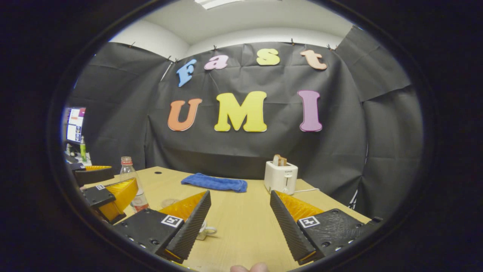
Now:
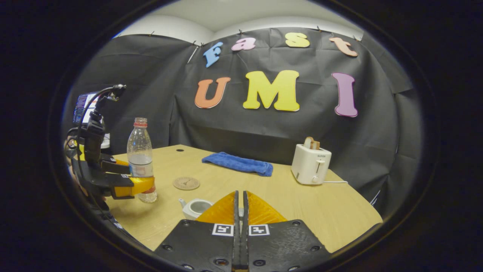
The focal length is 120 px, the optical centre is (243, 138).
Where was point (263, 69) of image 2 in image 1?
[233, 90]
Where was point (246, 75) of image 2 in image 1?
[217, 97]
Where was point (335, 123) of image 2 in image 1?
[301, 138]
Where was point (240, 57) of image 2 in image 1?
[212, 77]
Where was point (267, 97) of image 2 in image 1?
[236, 119]
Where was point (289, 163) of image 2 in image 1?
[262, 178]
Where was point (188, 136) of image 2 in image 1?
[163, 158]
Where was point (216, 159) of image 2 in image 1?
[194, 180]
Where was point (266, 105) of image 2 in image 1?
[236, 128]
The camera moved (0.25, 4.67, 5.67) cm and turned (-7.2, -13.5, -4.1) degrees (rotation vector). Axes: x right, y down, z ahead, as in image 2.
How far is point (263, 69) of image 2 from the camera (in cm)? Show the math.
In image 1: (233, 90)
Lens distortion: too large to triangulate
Depth ~ 66.0 cm
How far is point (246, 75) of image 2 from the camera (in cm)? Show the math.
In image 1: (217, 97)
Lens distortion: too large to triangulate
Depth ~ 71.6 cm
